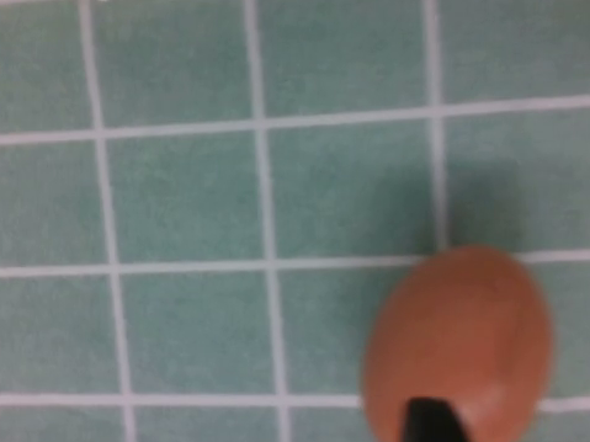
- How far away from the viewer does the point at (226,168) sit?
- Approximately 23.2 centimeters.
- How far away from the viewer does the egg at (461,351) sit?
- Approximately 19.8 centimeters.
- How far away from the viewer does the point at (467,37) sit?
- Approximately 21.9 centimeters.
